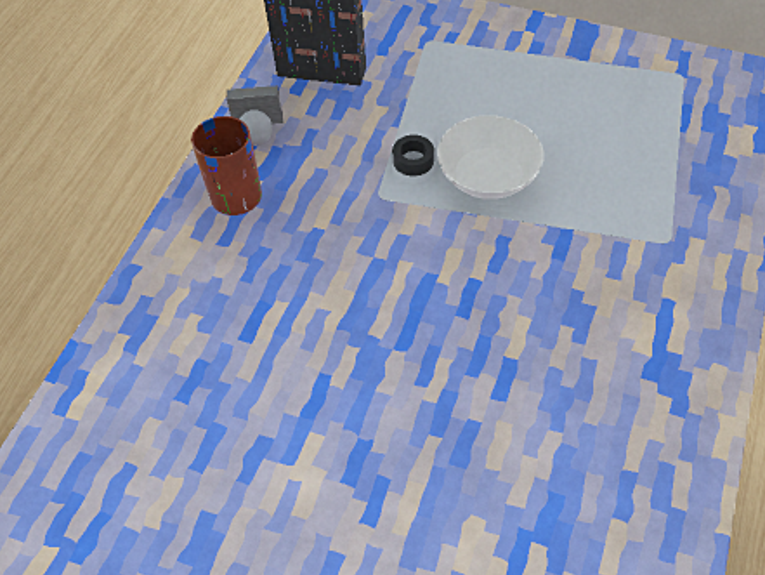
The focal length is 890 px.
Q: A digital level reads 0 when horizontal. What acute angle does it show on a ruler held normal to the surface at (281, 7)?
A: 0 deg
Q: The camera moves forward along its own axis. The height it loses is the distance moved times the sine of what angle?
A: 54 deg
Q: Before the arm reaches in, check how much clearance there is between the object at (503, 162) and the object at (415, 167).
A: 12 mm
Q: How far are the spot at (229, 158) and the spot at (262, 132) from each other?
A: 126 mm
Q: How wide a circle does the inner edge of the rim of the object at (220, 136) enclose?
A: 61 mm
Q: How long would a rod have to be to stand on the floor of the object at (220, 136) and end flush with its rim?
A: 89 mm
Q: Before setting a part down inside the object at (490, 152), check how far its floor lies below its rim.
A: 33 mm
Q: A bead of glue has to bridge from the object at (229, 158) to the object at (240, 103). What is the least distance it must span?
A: 84 mm
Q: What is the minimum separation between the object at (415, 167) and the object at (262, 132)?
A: 154 mm
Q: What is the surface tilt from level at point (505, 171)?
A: 0 deg
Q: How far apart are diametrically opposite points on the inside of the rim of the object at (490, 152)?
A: 124 mm
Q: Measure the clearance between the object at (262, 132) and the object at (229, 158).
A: 41 mm
